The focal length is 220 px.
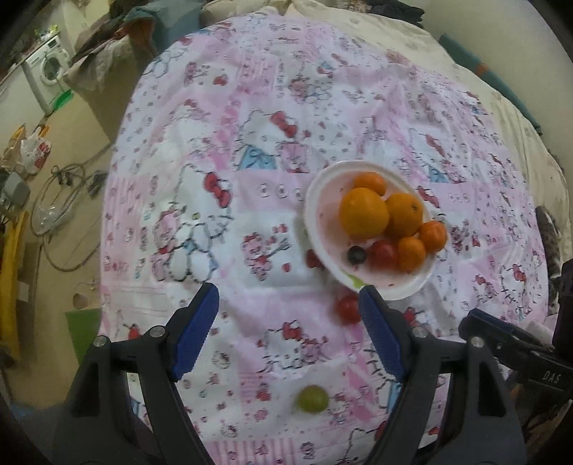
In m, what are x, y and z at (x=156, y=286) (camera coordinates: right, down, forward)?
(-0.135, 0.059, 0.193)

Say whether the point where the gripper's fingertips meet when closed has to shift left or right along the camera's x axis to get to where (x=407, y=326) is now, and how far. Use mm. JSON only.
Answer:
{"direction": "right", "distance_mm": 49}

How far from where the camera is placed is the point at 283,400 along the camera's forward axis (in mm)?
174

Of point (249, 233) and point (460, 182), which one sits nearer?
point (249, 233)

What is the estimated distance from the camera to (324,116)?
327 mm

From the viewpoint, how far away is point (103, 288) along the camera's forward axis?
0.213 m

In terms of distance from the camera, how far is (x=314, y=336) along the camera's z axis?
0.704 feet

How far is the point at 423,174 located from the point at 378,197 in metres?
0.166

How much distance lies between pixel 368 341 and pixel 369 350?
11mm

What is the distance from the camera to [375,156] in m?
0.328

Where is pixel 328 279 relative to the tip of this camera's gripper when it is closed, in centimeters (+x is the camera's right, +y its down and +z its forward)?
(4.6, 2.1, 11.0)

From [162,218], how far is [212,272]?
0.293ft

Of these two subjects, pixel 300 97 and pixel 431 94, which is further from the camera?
pixel 431 94

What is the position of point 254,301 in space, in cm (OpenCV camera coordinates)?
(-3.4, 7.2, 21.2)

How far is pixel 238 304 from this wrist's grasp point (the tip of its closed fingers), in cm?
9.7

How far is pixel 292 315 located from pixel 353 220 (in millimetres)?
123

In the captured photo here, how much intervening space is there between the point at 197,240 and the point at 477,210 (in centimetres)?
48.1

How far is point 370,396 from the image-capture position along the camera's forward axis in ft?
0.598

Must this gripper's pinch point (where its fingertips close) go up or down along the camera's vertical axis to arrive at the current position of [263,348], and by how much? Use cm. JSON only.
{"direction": "down", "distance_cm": 8.5}

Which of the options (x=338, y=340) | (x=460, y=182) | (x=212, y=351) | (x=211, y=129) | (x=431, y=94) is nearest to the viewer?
(x=212, y=351)

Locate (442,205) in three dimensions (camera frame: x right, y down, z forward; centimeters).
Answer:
(25.8, -3.9, 30.1)

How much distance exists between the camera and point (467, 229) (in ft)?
0.970

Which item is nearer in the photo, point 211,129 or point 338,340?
point 338,340

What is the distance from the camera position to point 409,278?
0.246 meters

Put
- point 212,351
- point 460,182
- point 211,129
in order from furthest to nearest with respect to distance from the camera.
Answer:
point 460,182
point 211,129
point 212,351

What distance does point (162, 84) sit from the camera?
266 millimetres

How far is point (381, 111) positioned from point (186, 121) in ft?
1.178
